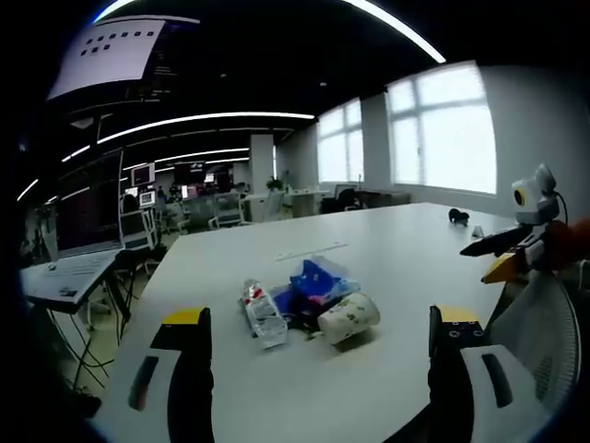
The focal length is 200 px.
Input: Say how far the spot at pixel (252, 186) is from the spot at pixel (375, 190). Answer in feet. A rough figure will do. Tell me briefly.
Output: It's about 12 feet.
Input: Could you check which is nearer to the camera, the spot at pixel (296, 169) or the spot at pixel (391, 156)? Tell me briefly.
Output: It looks like the spot at pixel (391, 156) is nearer.
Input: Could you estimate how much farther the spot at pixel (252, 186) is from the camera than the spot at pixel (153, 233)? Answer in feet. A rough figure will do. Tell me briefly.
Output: It's 11 feet deeper.
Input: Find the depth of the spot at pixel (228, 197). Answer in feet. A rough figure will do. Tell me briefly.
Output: Depth: 10 feet.
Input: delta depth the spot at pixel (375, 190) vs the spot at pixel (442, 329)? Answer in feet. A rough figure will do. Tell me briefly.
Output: Roughly 10 feet farther from the camera.
